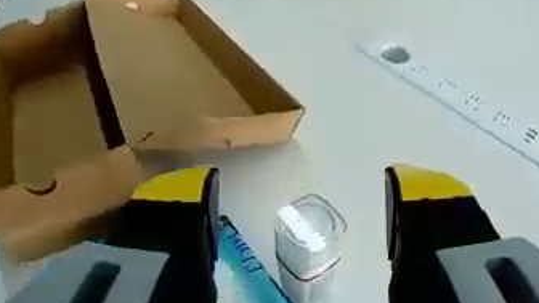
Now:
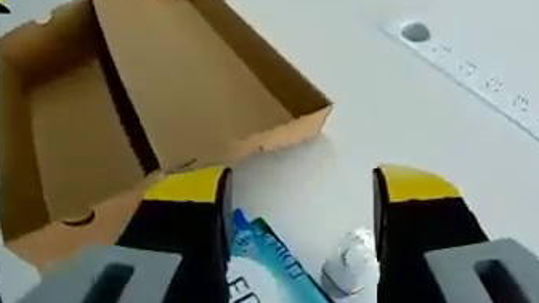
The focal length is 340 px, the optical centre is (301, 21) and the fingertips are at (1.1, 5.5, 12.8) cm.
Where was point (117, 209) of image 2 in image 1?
[81, 182]
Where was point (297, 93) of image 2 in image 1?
[271, 101]
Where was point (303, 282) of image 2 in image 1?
[261, 278]
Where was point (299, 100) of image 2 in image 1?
[271, 106]
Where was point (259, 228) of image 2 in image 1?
[222, 224]
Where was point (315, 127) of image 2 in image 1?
[286, 130]
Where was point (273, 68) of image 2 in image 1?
[251, 79]
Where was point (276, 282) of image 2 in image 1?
[232, 276]
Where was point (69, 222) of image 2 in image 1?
[32, 189]
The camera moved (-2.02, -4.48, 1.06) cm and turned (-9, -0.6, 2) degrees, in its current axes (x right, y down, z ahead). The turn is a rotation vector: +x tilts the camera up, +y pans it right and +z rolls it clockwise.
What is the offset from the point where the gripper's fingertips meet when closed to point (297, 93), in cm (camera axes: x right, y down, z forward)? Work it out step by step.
Same point in image 1: (271, 101)
Lens distortion: small
Corrected for the turn = (271, 101) rotated by (9, 0.6, -2) degrees = (277, 47)
Shift in y = 47 - 93 = -46 px
Pixels from centre = 47 - 21 = 26 px
Depth = (focal length × move down - pixels from centre × move ahead) / shift = (340 × (-4.48) - 26 × 1.06) / (-46) = (-1523.2 - 27.56) / (-46) = -1550.76 / (-46) = 33.7 cm
Right of the camera ≈ -0.4 cm
Down from the camera ≈ 7.3 cm
Offset = (right, down, depth) - fingertips = (-0.4, 7.3, 33.7) - (1.1, 5.5, 12.8) = (-1.5, 1.8, 20.9) cm
Between the fingers? no
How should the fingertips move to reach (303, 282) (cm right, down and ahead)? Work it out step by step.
Same point in image 1: (261, 278)
Lens distortion: too large to triangulate
Depth by eye ≈ 18.2 cm
Right of the camera ≈ 0.2 cm
Down from the camera ≈ 18.0 cm
Offset = (right, down, depth) - fingertips = (0.2, 18.0, 18.2) - (1.1, 5.5, 12.8) = (-0.9, 12.5, 5.4) cm
Between the fingers? no
